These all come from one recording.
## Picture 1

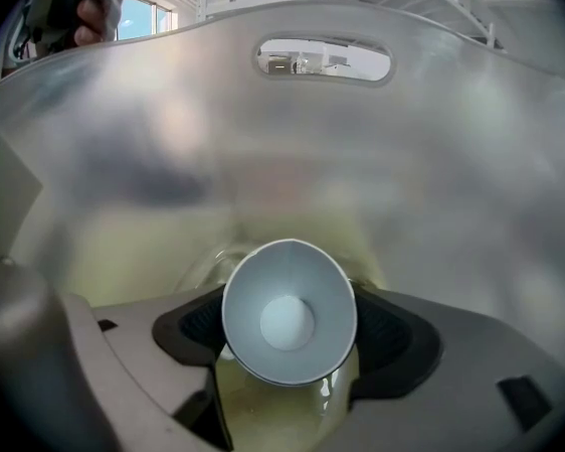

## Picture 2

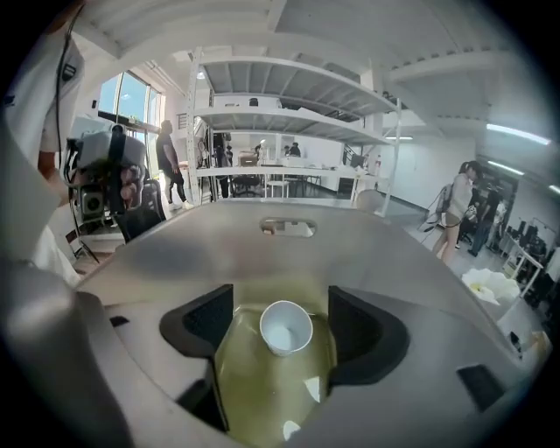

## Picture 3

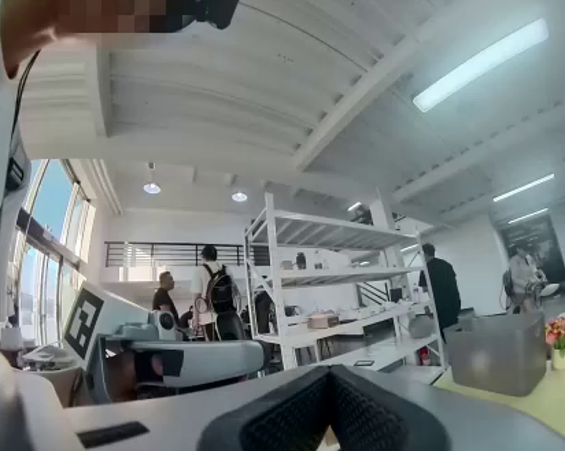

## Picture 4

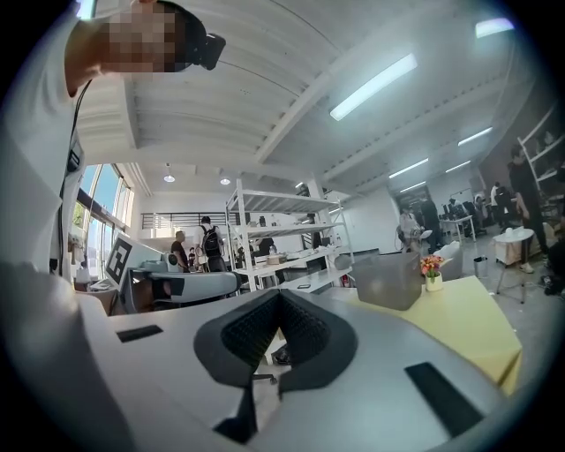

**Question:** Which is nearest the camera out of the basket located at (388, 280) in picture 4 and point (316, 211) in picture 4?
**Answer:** It looks like the basket located at (388, 280) in picture 4 is nearer.

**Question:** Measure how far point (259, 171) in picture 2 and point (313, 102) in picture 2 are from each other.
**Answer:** About 133 centimeters, straight-line.

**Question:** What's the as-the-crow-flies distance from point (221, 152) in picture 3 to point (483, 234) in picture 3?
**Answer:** I get 649 centimeters.

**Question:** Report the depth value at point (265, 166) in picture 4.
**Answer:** It's 240 centimeters away.

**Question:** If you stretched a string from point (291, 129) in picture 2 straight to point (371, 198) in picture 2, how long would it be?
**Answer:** Straight line: 120 centimeters.

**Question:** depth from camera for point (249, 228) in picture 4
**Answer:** I'd estimate 137 centimeters.

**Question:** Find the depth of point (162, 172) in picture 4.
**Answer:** Somewhere near 521 centimeters.

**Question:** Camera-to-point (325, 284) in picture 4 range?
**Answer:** Its depth is about 173 centimeters.

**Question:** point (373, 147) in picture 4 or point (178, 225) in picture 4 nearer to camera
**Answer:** Should be point (373, 147) in picture 4.

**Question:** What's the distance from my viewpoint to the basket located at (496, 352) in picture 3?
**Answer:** Depth: 37 centimeters.

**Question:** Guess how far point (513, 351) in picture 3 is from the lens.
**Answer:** Maybe 31 centimeters.

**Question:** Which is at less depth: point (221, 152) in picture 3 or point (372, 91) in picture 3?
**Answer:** The closer one is point (372, 91) in picture 3.

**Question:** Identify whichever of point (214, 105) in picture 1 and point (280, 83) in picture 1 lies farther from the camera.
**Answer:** Point (214, 105) in picture 1 is further away.

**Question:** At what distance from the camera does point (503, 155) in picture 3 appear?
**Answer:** Around 215 centimeters.

